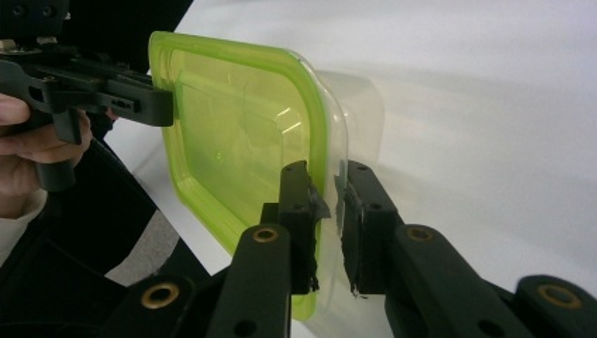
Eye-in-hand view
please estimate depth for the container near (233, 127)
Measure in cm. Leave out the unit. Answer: 18.4
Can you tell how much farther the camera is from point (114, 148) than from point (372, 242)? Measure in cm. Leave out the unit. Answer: 35.9
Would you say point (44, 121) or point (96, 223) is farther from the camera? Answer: point (96, 223)
